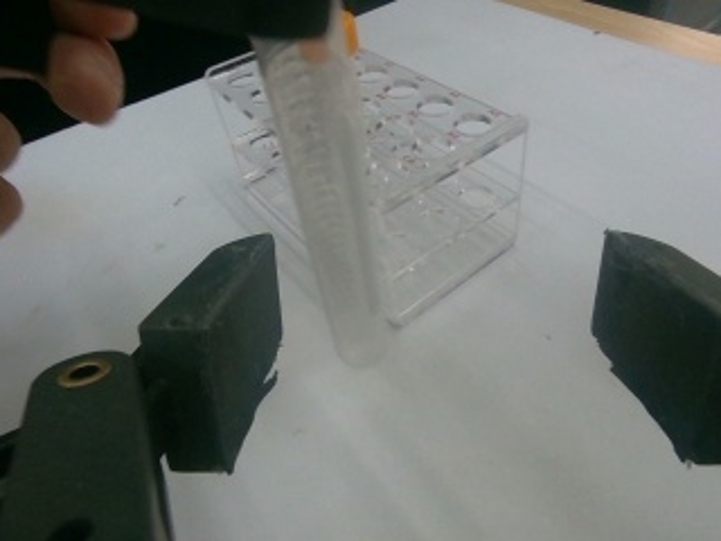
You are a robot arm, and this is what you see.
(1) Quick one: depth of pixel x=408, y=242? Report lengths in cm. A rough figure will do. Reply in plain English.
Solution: In camera coordinates, pixel x=408, y=242 has a depth of 22 centimetres.
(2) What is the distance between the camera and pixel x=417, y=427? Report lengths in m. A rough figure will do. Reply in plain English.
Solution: The depth of pixel x=417, y=427 is 0.19 metres.
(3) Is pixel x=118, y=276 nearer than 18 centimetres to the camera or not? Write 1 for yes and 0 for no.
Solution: 0
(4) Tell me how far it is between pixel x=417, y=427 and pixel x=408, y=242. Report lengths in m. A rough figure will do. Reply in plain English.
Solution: The 3D distance between pixel x=417, y=427 and pixel x=408, y=242 comes to 0.08 metres.
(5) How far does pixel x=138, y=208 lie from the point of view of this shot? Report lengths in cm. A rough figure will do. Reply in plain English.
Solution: The distance between the lens and pixel x=138, y=208 is 32 centimetres.
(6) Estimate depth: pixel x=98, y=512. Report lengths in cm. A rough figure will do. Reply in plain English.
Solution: From the lens, pixel x=98, y=512 is about 5 centimetres away.
